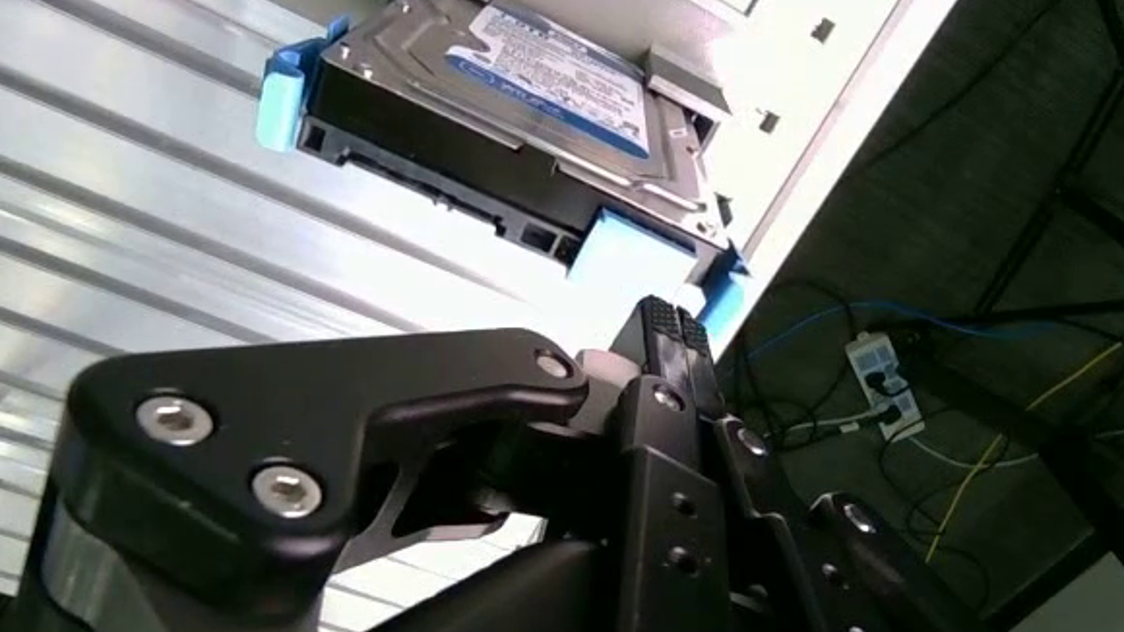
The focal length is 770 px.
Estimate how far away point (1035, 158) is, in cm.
114.2
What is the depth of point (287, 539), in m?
0.067
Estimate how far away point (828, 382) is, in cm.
137.6
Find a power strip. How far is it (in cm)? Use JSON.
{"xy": [873, 353], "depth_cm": 132.8}
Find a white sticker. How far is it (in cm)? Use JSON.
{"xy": [535, 61], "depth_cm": 23.1}
